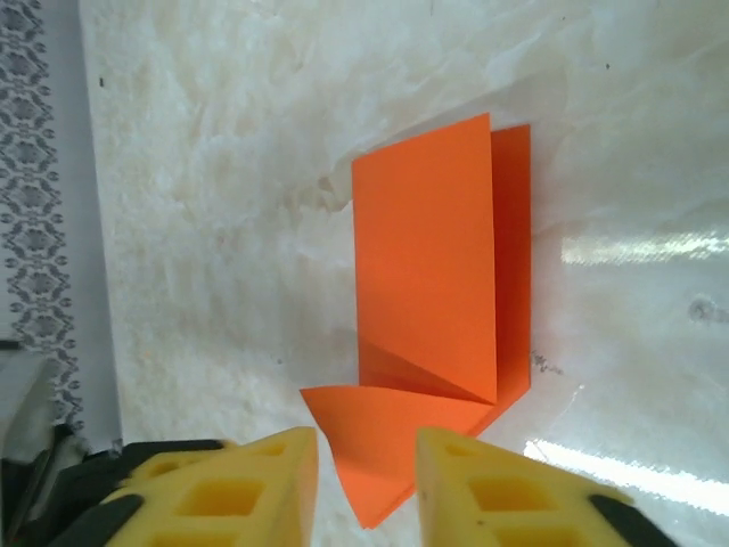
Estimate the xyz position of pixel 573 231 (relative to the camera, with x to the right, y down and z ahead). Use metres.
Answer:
(0.070, -0.015, 0.149)

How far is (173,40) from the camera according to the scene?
373mm

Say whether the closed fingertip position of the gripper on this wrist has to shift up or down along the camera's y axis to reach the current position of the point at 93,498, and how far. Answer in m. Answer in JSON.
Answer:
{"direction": "down", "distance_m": 0.043}

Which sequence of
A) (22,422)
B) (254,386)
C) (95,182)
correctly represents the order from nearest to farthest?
(22,422), (254,386), (95,182)

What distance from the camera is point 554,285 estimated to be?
0.155 m

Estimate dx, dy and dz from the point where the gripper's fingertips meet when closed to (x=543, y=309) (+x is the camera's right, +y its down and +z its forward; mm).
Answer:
(63, -24, 65)

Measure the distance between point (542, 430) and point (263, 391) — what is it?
0.662 feet

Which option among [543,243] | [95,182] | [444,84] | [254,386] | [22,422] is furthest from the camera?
[95,182]

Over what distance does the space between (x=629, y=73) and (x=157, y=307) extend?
44.4 cm

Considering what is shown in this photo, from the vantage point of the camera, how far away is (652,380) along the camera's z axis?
135 mm

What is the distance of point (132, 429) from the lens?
1.851 ft

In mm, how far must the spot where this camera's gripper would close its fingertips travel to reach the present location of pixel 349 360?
147

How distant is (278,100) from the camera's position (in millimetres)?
267

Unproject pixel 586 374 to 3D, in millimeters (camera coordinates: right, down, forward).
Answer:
(74, 32, 149)

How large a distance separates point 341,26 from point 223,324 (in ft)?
0.739

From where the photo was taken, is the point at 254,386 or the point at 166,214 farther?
the point at 166,214

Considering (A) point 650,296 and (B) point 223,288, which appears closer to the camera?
(A) point 650,296

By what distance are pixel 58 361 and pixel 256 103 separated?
1.738 feet

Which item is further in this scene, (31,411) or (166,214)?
(166,214)

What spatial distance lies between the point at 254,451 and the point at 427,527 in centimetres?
3.3

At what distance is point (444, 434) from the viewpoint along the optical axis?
8.4 cm

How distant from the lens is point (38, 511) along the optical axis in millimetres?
157

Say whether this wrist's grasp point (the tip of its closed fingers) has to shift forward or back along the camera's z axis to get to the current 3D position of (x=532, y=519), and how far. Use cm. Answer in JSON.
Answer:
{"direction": "back", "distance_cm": 3.6}

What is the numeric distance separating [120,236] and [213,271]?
0.836 ft

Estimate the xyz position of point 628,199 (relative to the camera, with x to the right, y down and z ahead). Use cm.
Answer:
(8.1, -2.4, 13.6)

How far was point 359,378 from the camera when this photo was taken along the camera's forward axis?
22.9cm

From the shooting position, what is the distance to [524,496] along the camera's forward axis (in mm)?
70
